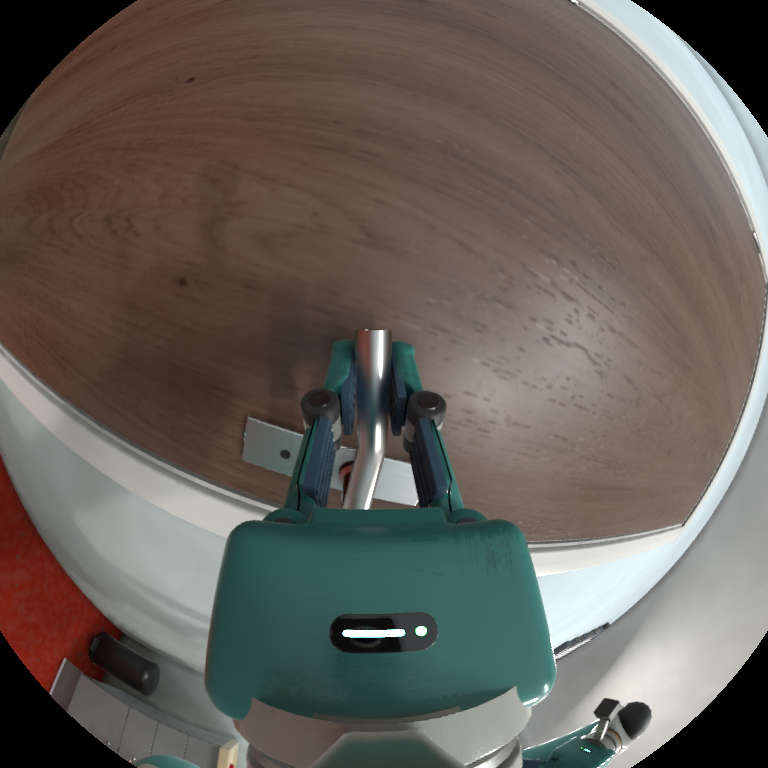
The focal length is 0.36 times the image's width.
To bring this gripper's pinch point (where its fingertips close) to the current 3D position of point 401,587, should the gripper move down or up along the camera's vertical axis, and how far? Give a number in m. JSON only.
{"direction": "down", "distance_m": 0.042}

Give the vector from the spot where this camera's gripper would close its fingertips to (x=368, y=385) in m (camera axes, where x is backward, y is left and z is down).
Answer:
(0.016, 0.001, 0.004)

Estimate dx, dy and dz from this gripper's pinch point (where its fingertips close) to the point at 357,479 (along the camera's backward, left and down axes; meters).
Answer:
(0.002, 0.008, 0.053)

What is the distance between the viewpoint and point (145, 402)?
0.585 ft

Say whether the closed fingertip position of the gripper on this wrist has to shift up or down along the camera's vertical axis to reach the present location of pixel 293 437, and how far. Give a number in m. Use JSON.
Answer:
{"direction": "down", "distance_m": 0.043}

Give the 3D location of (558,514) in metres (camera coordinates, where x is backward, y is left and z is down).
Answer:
(-0.251, -0.204, 0.152)

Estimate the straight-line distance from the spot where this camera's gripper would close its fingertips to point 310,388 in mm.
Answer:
66

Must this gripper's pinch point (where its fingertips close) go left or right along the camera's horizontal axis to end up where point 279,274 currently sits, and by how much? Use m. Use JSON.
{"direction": "left", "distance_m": 0.061}

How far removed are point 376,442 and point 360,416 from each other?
0.047 feet

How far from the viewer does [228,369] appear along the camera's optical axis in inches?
6.92

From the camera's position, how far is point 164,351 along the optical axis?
0.167 metres

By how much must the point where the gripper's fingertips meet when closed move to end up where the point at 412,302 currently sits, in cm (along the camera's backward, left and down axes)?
(-3.4, -2.4, -4.8)

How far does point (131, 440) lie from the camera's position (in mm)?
189

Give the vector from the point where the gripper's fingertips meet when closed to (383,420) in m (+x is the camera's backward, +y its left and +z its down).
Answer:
(0.010, -0.005, 0.021)

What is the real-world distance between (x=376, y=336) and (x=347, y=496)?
0.088m

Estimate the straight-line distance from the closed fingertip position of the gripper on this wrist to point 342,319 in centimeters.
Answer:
5.5

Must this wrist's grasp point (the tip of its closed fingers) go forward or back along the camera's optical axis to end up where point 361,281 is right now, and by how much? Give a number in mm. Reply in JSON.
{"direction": "forward", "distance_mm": 28}

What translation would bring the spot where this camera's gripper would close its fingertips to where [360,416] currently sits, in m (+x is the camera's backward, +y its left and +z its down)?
(0.010, 0.005, 0.019)

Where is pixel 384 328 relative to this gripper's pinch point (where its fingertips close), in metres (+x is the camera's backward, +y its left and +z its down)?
(-0.038, -0.006, -0.032)
